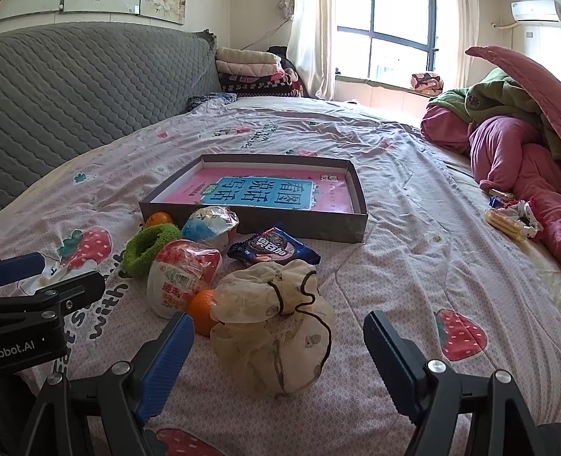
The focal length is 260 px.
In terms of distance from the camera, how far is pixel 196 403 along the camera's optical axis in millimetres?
140

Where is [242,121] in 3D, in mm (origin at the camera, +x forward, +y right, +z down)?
(867, -137, -389)

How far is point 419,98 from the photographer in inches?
95.25

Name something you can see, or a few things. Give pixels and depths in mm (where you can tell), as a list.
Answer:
- shallow grey box [360,221]: 287 mm
- green fuzzy ring [149,246]
- cream mesh scrunchie [277,329]
- blue wrapped ball [210,223]: 245 mm
- dark cookie packet [273,248]: 248 mm
- biscuit pack [505,221]

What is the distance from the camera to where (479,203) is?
444 millimetres

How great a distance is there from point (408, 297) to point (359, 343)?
0.229 feet

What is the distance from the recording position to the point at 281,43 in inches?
89.96

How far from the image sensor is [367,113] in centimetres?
129.4

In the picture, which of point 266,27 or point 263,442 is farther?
point 266,27

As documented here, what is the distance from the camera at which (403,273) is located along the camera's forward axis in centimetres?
24.1

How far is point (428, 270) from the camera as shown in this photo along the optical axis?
0.26 metres

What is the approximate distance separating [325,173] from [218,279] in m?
0.32

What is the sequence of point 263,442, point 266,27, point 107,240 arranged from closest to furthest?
point 263,442
point 107,240
point 266,27

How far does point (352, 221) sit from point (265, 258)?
0.380 ft

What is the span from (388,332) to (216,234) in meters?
0.19

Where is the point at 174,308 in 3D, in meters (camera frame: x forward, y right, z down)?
(0.196, -0.090, 0.067)

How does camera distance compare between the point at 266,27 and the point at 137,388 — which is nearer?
the point at 137,388

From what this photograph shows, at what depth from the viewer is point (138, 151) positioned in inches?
23.86
